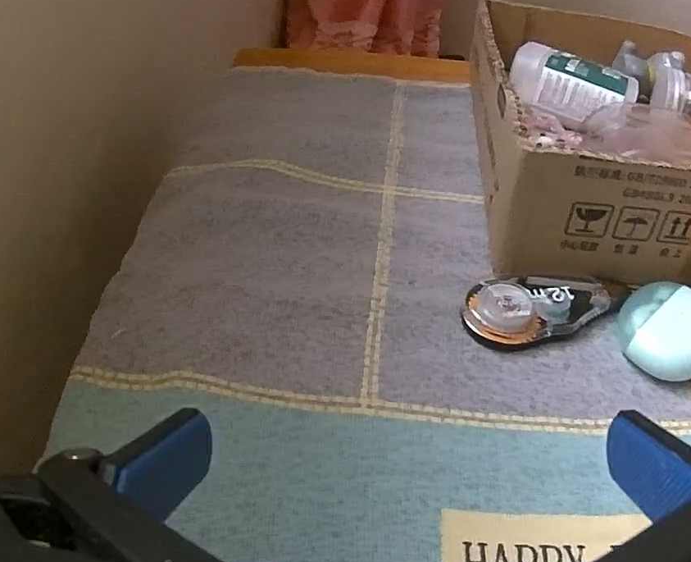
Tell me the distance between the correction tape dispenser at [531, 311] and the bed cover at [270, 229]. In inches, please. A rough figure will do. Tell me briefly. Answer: About 5in apart.
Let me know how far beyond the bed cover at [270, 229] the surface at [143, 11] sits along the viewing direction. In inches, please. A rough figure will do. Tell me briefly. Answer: 4in farther.
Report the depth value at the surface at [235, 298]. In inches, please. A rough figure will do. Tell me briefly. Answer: 11in.
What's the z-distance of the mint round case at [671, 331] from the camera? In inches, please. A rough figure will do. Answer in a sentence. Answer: I'd say 10in.
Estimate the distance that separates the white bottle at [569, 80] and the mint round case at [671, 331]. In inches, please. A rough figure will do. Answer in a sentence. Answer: My estimate is 7in.
